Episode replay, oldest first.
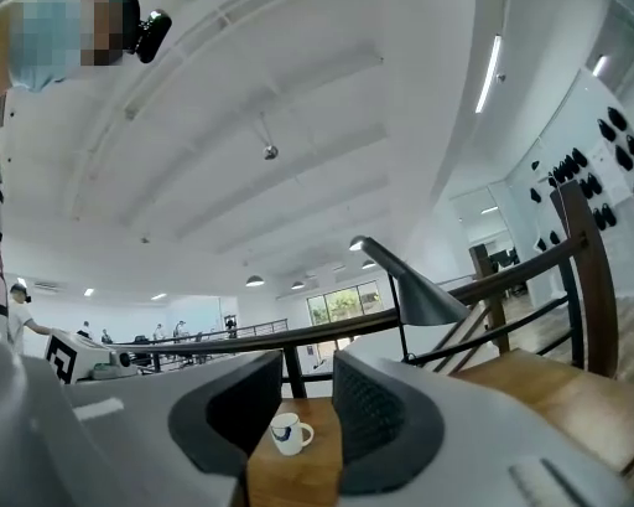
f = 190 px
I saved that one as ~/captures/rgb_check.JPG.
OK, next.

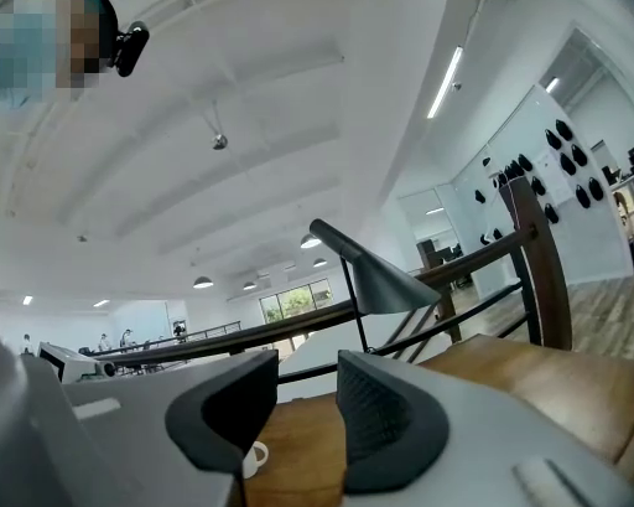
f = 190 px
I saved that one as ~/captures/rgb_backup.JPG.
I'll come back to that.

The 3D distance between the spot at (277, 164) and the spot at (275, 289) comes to 4.53 m.
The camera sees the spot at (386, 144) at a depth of 2.11 m.
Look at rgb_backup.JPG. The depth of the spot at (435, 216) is 3.63 m.
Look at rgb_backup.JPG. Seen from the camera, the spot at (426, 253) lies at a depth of 2.14 m.
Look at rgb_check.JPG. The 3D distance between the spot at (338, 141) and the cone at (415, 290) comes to 3.57 m.
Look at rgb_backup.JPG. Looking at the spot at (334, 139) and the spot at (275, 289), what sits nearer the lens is the spot at (334, 139).
